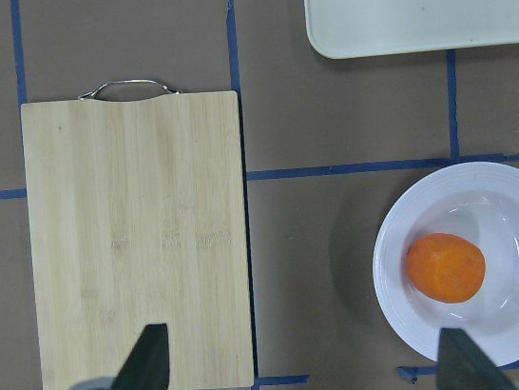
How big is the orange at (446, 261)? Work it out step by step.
True size ~ 6.8 cm
Edge pixels: (446, 234), (446, 302)
Size in the image = 302 - 234 = 68 px
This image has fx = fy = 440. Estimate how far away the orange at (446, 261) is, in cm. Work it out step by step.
Distance from the camera = focal length * true size / size in the image = 440 * 6.8 / 68 = 44.0 cm
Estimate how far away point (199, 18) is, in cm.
49.7
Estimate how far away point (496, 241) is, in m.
0.495
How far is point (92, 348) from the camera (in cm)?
50.7
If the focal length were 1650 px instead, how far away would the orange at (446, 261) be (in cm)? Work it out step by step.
Distance from the camera = focal length * true size / size in the image = 1650 * 6.8 / 68 = 165.0 cm
